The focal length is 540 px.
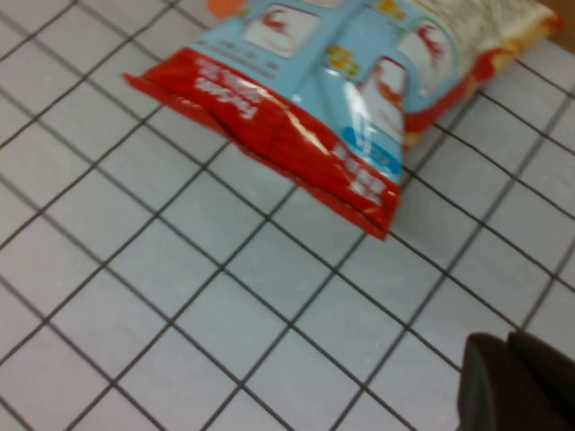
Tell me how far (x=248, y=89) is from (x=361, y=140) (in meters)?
0.063

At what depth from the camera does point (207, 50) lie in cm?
28.8

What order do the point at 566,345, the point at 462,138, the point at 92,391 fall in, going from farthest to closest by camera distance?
the point at 462,138 → the point at 566,345 → the point at 92,391

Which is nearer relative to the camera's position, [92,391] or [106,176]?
[92,391]

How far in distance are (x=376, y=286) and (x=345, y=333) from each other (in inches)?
1.28

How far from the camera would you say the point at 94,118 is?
33.0 cm

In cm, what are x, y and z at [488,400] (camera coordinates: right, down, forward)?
(3.6, 3.1, 9.8)

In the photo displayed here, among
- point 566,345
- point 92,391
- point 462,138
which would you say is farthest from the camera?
point 462,138

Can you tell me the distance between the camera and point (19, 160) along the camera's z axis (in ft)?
1.034

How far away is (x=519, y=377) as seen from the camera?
95 mm

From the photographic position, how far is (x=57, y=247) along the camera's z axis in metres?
0.297

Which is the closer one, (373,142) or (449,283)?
(373,142)

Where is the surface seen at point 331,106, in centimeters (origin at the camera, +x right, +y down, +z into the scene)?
(2.3, -6.1, 27.3)

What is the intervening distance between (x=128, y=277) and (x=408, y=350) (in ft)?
0.508

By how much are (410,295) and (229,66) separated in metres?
0.157

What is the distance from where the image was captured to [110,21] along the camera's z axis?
35.8 centimetres

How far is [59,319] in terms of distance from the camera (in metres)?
0.283

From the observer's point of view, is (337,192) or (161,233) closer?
(337,192)

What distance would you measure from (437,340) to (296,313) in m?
0.077

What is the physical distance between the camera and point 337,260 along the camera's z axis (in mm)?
308

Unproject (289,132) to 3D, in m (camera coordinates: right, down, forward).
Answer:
(0.002, -0.048, 0.275)

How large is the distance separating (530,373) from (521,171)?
0.892 feet

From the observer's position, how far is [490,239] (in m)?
0.321
